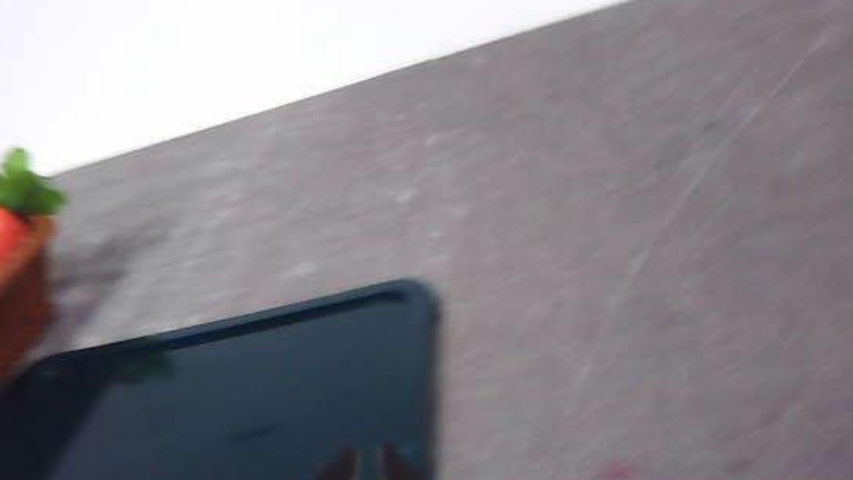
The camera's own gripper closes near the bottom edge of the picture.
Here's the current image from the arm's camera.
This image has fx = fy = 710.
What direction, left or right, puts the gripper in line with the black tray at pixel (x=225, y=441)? The black tray at pixel (x=225, y=441)? left.
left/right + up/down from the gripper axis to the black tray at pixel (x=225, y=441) It's 6.4 centimeters left and 10.7 centimeters down in the gripper's frame.
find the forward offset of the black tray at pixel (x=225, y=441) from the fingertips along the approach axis 17.5 centimeters forward.
